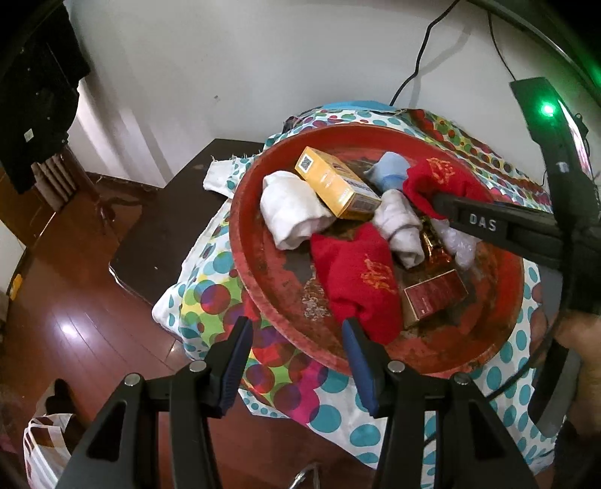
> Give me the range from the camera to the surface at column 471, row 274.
The depth is 19.9 centimeters.
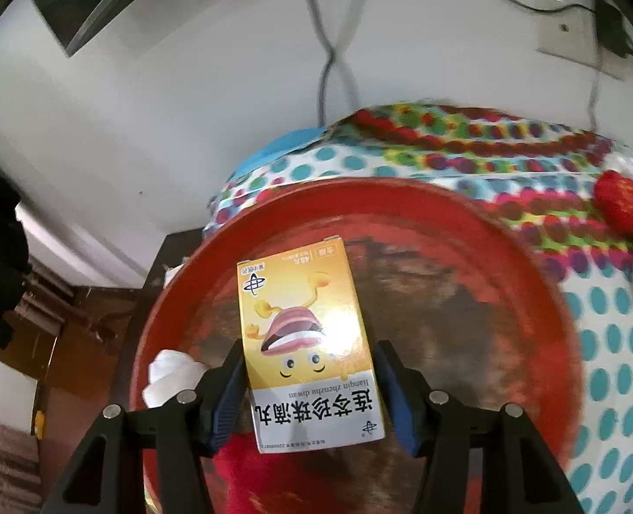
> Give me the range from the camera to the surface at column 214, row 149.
The depth is 39.3 centimeters.
